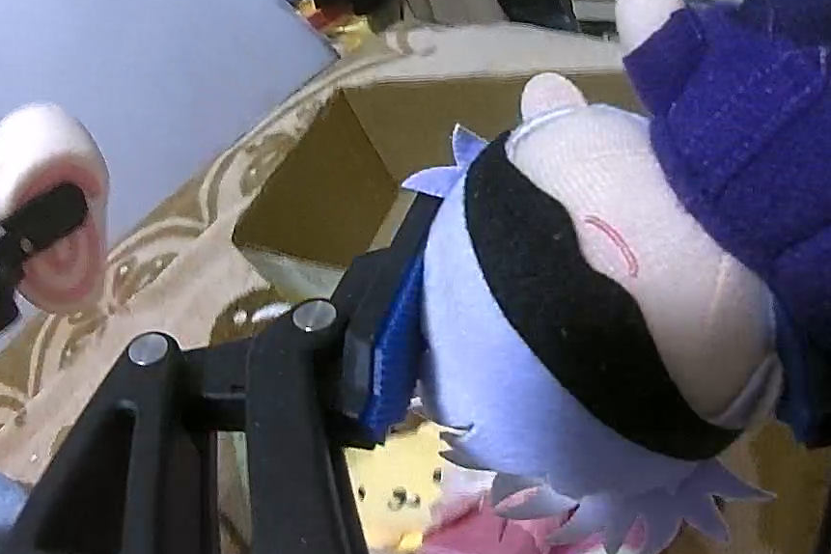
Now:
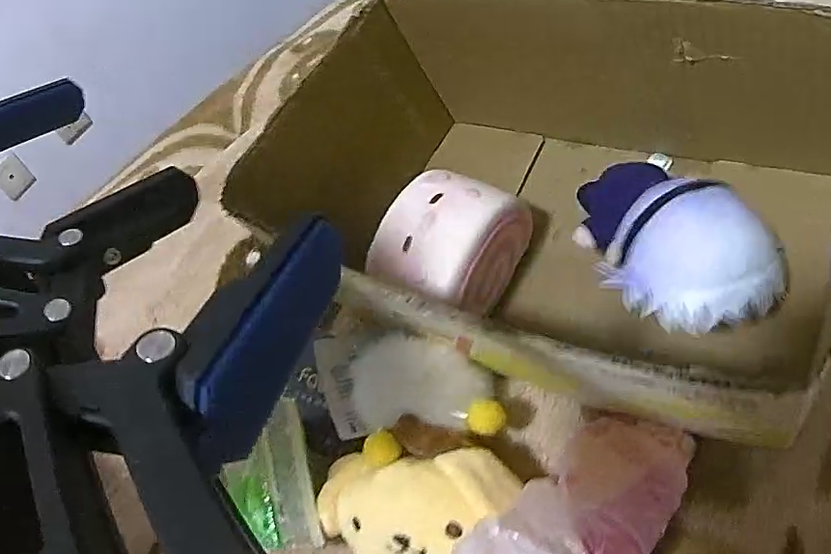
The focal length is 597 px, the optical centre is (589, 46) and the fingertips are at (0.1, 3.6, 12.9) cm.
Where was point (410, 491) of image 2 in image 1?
[406, 450]
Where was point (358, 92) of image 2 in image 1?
[326, 167]
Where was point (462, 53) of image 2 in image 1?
[406, 133]
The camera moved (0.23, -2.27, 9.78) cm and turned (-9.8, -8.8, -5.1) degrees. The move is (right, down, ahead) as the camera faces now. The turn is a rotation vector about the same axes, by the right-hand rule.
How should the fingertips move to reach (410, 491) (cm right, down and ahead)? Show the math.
Match in image 1: (406, 450)
Lens distortion: too large to triangulate
Estimated depth ≈ 17.3 cm
Right of the camera ≈ -6.8 cm
Down from the camera ≈ 17.0 cm
Offset = (right, down, depth) - fingertips = (-6.8, 17.0, 17.3) - (0.1, 3.6, 12.9) = (-6.9, 13.4, 4.4) cm
Between the fingers? no
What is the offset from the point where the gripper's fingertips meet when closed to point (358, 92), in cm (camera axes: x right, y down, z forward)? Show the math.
Match in image 1: (326, 167)
Lens distortion: too large to triangulate
Estimated depth ≈ 29.7 cm
Right of the camera ≈ -12.2 cm
Down from the camera ≈ 2.4 cm
Offset = (right, down, depth) - fingertips = (-12.2, 2.4, 29.7) - (0.1, 3.6, 12.9) = (-12.3, -1.2, 16.8) cm
Between the fingers? no
